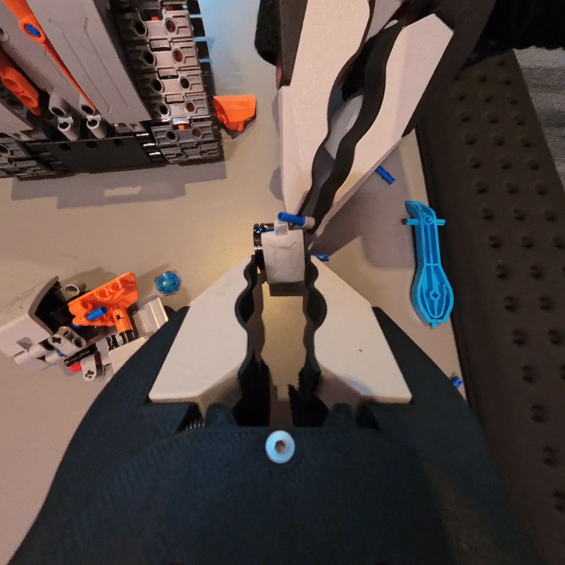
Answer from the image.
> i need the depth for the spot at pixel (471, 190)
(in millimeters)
175 millimeters.
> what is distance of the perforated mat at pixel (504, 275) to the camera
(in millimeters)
160 millimeters.
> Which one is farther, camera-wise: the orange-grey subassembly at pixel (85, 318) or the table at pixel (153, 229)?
The table.
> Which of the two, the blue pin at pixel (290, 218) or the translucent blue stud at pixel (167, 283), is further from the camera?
The translucent blue stud.
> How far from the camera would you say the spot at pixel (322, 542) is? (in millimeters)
38 millimeters.
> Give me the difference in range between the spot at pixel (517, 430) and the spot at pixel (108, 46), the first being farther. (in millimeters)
33 millimeters.
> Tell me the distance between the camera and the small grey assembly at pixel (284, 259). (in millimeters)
141 millimeters.
